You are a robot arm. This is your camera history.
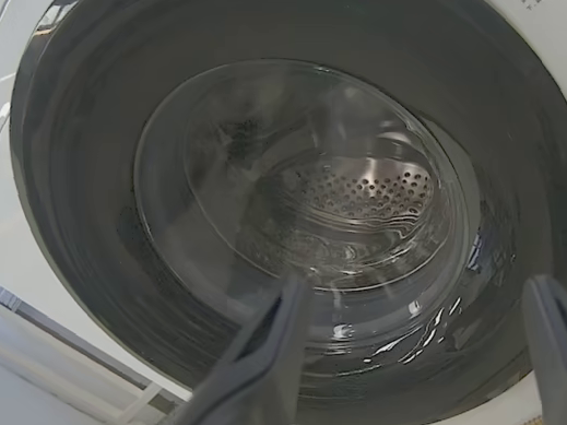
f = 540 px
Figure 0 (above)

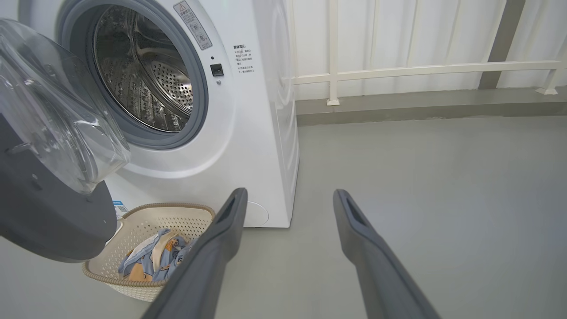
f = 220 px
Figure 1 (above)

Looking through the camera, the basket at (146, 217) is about 62 cm away.
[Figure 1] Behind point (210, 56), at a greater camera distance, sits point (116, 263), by 13 cm.
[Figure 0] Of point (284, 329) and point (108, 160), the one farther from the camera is point (108, 160).
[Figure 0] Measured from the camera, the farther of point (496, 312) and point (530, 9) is point (496, 312).
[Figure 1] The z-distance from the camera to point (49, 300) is 54 cm.
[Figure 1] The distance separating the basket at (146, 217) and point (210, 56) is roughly 49 cm.
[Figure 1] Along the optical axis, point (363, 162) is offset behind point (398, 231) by 29 cm.
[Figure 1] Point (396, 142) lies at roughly 96 cm from the camera.
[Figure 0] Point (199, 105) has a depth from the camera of 46 cm.
